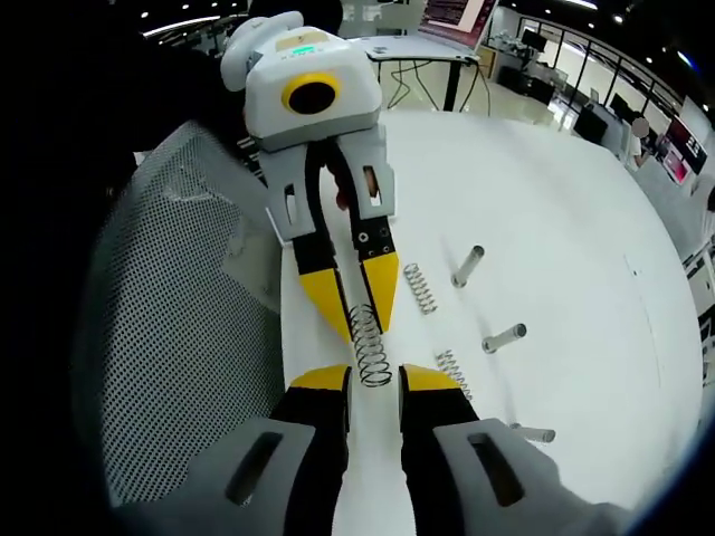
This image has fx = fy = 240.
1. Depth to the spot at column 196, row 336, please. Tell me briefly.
The spot at column 196, row 336 sits about 15.4 cm away.
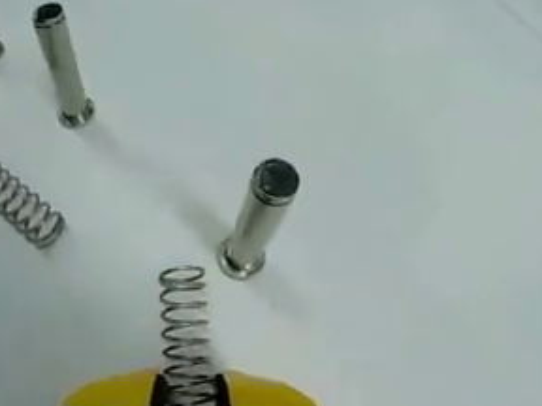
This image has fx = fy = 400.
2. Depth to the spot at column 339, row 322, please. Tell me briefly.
The spot at column 339, row 322 sits about 14.2 cm away.
